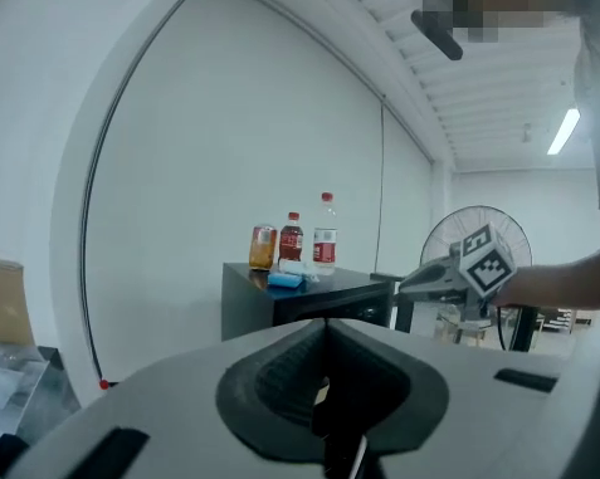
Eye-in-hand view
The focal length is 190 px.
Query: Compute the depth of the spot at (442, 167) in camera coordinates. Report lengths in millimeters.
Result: 2394
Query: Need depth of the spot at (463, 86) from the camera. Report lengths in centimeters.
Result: 122.8
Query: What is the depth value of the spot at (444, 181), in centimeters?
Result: 237.8
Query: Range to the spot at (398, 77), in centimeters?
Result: 124.6
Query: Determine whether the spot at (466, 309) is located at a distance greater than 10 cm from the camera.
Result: Yes.
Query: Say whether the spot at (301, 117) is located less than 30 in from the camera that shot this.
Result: No.
